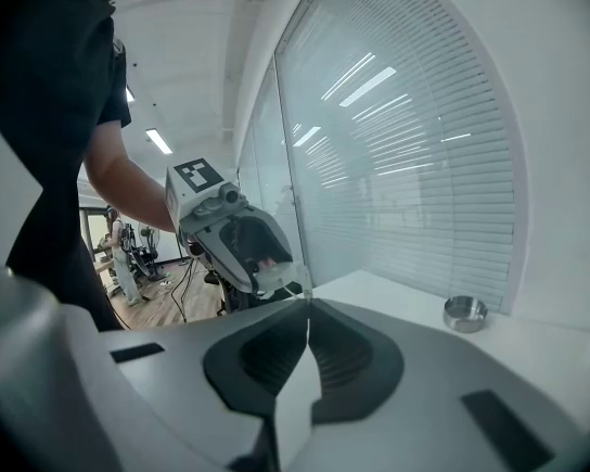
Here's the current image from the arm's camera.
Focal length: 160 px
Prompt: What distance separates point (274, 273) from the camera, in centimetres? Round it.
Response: Approximately 18 cm.

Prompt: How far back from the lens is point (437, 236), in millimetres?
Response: About 352 mm from the camera.

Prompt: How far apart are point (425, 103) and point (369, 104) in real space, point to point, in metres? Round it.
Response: Roughly 0.20 m.

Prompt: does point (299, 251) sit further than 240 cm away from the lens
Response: No

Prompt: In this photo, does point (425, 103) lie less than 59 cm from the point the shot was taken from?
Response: Yes

